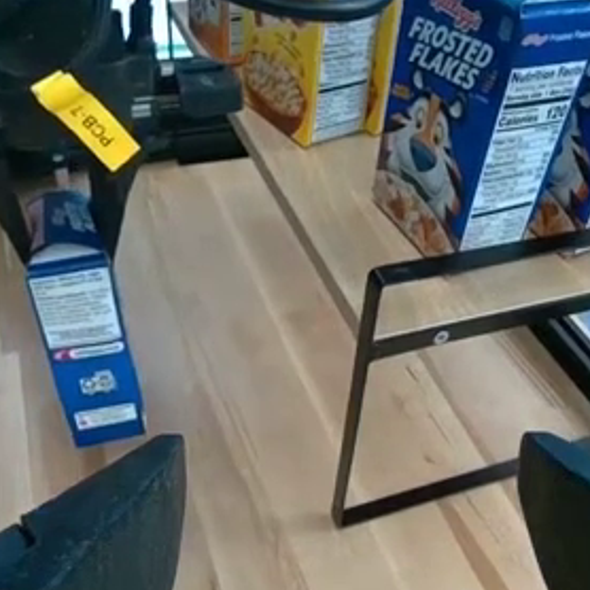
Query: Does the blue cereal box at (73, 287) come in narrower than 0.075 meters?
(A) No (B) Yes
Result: B
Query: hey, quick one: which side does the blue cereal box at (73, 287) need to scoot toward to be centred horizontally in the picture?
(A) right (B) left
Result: A
